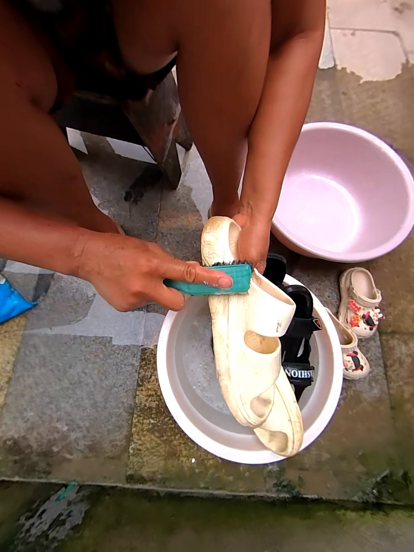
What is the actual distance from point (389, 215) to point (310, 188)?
0.230 meters

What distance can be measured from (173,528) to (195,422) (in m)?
0.177

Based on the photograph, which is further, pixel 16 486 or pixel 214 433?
pixel 16 486

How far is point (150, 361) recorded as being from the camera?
1.716 feet

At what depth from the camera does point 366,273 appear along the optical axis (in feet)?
1.761

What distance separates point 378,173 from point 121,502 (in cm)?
95.1

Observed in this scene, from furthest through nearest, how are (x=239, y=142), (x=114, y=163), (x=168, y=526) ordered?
(x=114, y=163) > (x=168, y=526) > (x=239, y=142)

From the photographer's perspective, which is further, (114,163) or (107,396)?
(114,163)

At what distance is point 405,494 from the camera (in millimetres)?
430

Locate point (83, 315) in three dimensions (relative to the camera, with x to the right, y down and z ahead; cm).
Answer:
(-31.5, 9.9, 55.2)

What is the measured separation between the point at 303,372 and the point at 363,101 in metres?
0.947

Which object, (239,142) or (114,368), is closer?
(239,142)

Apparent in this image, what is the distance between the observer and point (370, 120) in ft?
2.305

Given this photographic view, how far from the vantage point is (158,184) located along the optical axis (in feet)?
2.152

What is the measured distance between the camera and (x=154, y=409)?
19.49 inches

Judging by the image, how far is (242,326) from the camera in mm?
261

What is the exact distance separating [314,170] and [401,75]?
567 mm

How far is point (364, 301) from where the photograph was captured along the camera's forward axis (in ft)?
1.558

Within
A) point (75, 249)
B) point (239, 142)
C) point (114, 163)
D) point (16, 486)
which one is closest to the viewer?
point (75, 249)

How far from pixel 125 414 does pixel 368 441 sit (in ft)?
1.805

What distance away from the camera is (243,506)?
408 millimetres

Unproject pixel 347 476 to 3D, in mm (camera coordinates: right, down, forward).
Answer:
(301, 429, 452)

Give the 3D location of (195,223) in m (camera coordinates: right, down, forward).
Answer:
(-0.031, -0.152, 0.612)
